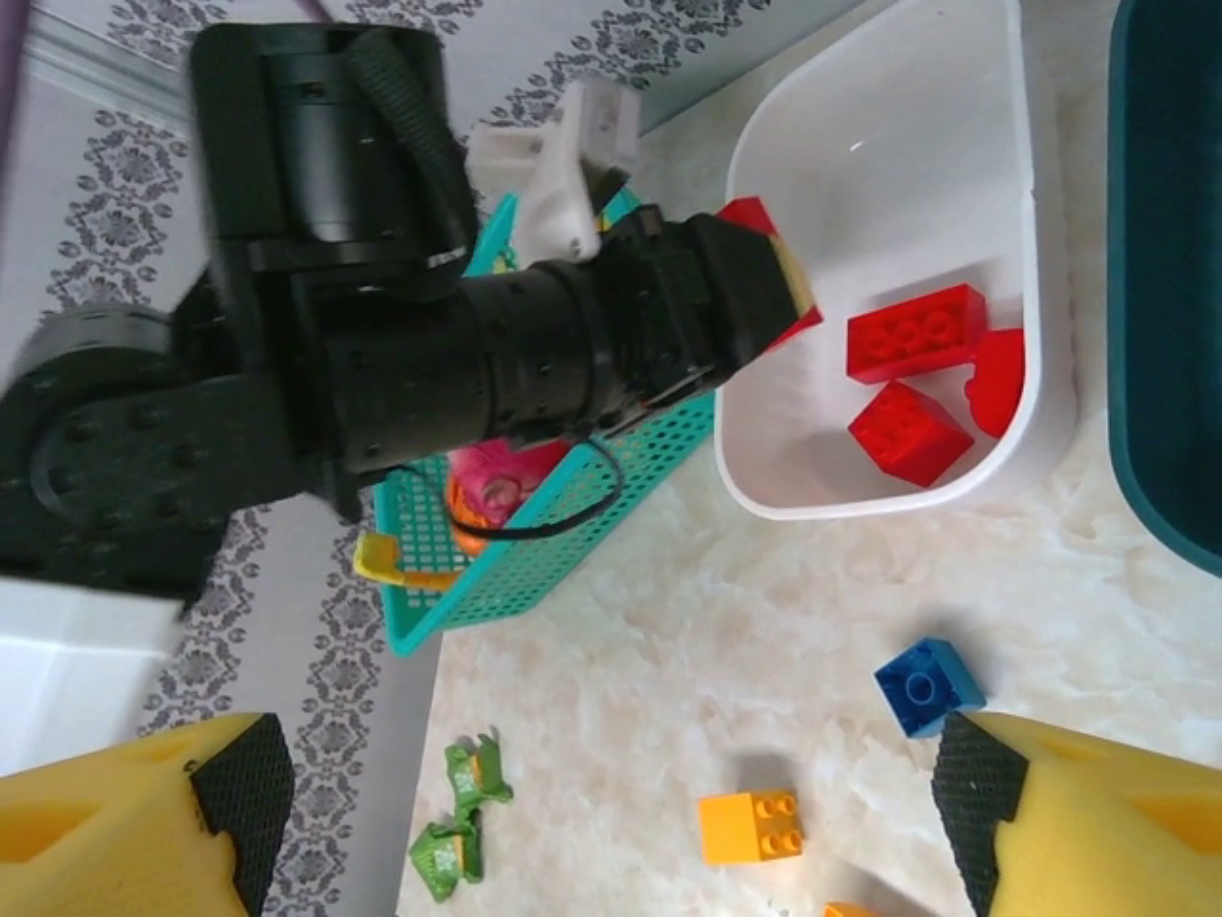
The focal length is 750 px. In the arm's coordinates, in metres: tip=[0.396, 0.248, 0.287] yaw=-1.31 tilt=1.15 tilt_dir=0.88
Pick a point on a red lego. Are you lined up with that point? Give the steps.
Red lego: at (905, 430)
Going straight down, the gripper lands: right of the image
Offset right in the image ≈ -0.083 m
Offset up in the image ≈ 0.139 m
Image right, in the arm's axes = (cos(yaw), sin(yaw)) = (cos(-1.31), sin(-1.31)) = (0.258, -0.966)
Image up, in the arm's axes = (-sin(yaw), cos(yaw)) = (0.966, 0.258)
Move = offset right * image right + offset up * image up = -0.083 * (0.258, -0.966) + 0.139 * (0.966, 0.258) = (0.113, 0.116) m
New position = tip + move = (0.396, 0.248) + (0.113, 0.116) = (0.509, 0.364) m
Length of the move = sqrt(0.113^2 + 0.116^2) = 0.162 m
Lined up (within 0.02 m)? 0.162 >= 0.02, so no
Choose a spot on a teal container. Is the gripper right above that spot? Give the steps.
Teal container: at (503, 583)
Going straight down, the gripper lands: right of the image
Offset right in the image ≈ -0.381 m
Offset up in the image ≈ 0.122 m
Image right, in the arm's axes = (cos(yaw), sin(yaw)) = (cos(-1.31), sin(-1.31)) = (0.258, -0.966)
Image up, in the arm's axes = (-sin(yaw), cos(yaw)) = (0.966, 0.258)
Move = offset right * image right + offset up * image up = -0.381 * (0.258, -0.966) + 0.122 * (0.966, 0.258) = (0.020, 0.400) m
New position = tip + move = (0.396, 0.248) + (0.020, 0.400) = (0.416, 0.648) m
Length of the move = sqrt(0.020^2 + 0.400^2) = 0.400 m
Lined up (within 0.02 m)? 0.400 >= 0.02, so no
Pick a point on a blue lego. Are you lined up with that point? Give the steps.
Blue lego: at (927, 682)
Going straight down, the gripper lands: right of the image
Offset right in the image ≈ -0.106 m
Offset up in the image ≈ 0.033 m
Image right, in the arm's axes = (cos(yaw), sin(yaw)) = (cos(-1.31), sin(-1.31)) = (0.258, -0.966)
Image up, in the arm's axes = (-sin(yaw), cos(yaw)) = (0.966, 0.258)
Move = offset right * image right + offset up * image up = -0.106 * (0.258, -0.966) + 0.033 * (0.966, 0.258) = (0.005, 0.111) m
New position = tip + move = (0.396, 0.248) + (0.005, 0.111) = (0.401, 0.359) m
Length of the move = sqrt(0.005^2 + 0.111^2) = 0.111 m
Lined up (within 0.02 m)? 0.111 >= 0.02, so no
